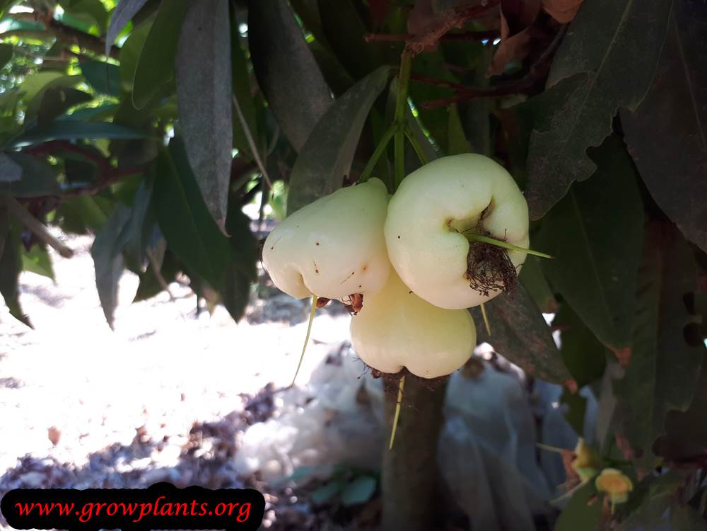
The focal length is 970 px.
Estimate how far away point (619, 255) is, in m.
0.433
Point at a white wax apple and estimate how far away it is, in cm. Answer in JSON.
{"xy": [446, 221], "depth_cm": 28.3}
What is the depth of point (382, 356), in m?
0.317
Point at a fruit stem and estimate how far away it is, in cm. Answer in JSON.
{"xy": [401, 116], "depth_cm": 32.5}
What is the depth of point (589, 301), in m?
0.434
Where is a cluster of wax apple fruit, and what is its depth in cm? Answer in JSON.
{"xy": [416, 258], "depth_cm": 28.2}
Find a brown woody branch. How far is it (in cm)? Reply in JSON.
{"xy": [500, 88], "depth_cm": 37.8}
